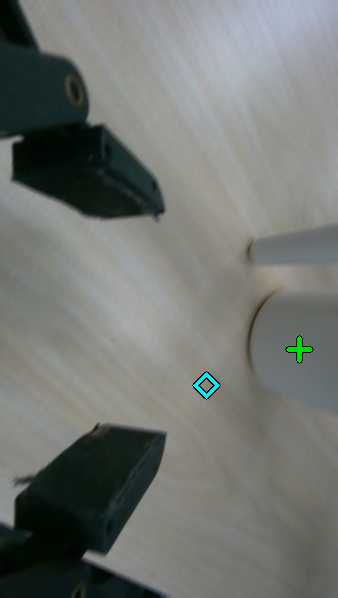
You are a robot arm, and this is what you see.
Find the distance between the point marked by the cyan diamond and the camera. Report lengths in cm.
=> 18.1 cm.
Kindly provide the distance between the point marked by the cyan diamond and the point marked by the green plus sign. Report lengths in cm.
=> 5.7 cm.
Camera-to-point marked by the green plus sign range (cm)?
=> 17.1 cm.
